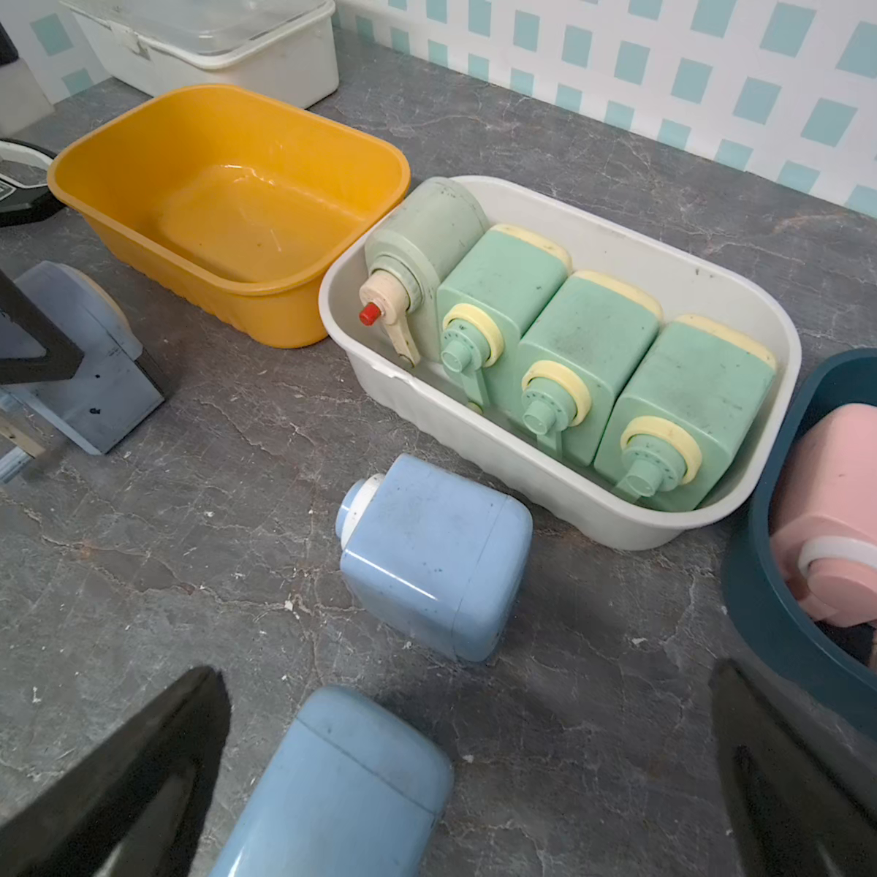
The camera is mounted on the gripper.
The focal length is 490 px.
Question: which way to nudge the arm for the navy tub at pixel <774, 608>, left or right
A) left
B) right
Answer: B)

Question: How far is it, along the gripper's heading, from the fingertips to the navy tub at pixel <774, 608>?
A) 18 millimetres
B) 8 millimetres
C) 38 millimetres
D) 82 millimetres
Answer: D)

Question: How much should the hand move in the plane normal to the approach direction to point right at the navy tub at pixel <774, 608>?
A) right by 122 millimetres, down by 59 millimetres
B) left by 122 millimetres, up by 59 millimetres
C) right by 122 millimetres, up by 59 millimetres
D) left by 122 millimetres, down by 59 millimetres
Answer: A)

